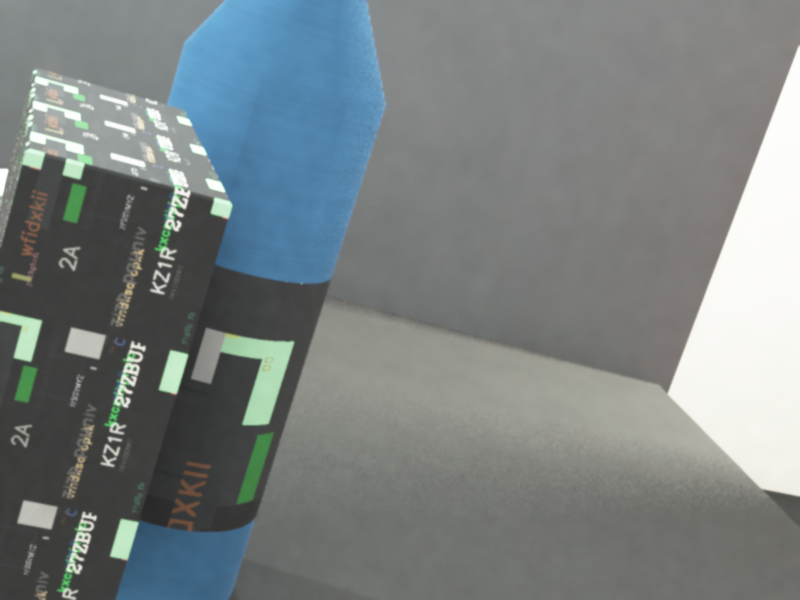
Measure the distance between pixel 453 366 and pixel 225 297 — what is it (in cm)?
60.6

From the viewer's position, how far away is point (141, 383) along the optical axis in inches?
16.23

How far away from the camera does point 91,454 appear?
41.5 centimetres

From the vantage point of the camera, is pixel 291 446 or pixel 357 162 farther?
pixel 291 446

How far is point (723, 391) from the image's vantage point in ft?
12.097

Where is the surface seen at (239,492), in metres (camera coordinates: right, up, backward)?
(-0.069, -0.083, -0.610)

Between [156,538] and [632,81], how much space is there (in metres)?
0.783

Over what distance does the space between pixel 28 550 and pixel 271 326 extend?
18.7 cm

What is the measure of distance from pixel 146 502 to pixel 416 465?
33.1cm

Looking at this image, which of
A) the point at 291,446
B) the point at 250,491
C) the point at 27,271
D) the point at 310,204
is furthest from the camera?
the point at 291,446

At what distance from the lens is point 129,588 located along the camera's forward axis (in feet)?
1.980

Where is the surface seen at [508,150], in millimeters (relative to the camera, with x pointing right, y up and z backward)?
(96, 132, -1256)

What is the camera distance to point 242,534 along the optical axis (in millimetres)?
627

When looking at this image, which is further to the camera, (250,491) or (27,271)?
(250,491)

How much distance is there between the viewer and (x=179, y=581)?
60.8 centimetres

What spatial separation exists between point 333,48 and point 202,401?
0.503 feet

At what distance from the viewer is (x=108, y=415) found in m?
0.413

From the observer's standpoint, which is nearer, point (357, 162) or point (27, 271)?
point (27, 271)

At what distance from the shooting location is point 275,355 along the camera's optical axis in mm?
593

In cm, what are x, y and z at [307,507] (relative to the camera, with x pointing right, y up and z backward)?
(-5.1, -11.4, -78.1)

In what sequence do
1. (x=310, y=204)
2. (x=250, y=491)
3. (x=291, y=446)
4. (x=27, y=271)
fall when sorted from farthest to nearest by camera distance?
1. (x=291, y=446)
2. (x=250, y=491)
3. (x=310, y=204)
4. (x=27, y=271)

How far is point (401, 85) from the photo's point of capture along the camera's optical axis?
122.6cm

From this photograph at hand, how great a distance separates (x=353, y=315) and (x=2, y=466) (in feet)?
2.691
